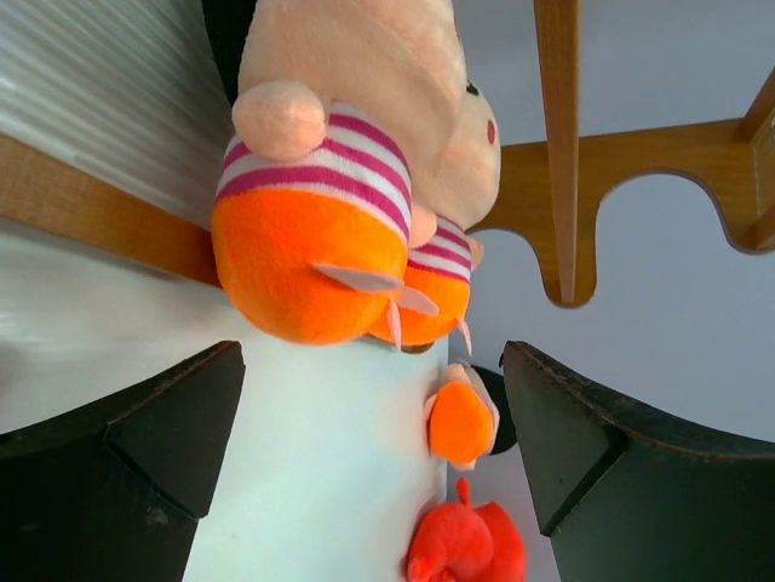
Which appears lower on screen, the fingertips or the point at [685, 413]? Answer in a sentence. In the picture, the point at [685, 413] appears lower than the fingertips.
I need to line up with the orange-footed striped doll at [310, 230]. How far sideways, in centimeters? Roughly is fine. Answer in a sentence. Compared with the fingertips, the orange-footed striped doll at [310, 230] sits off to the side by 2 cm left.
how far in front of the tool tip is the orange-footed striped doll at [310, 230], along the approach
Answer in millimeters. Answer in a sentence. Moving straight along its axis, the tool tip reaches the level of the orange-footed striped doll at [310, 230] after 24 mm.
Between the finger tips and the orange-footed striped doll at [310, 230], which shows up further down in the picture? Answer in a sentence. In the picture, the finger tips appear further down.
